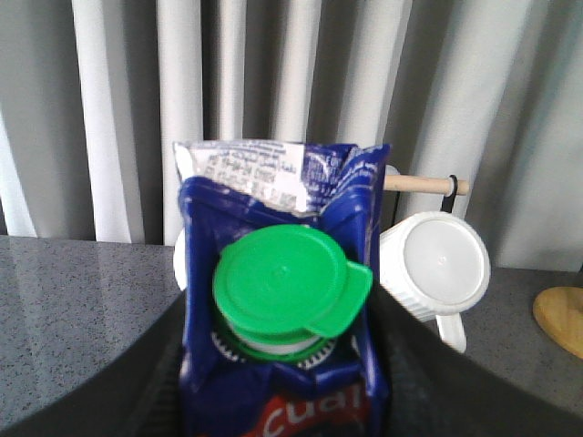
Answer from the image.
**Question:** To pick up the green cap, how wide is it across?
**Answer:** 3.2 cm

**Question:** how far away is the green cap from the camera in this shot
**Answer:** 8.9 cm

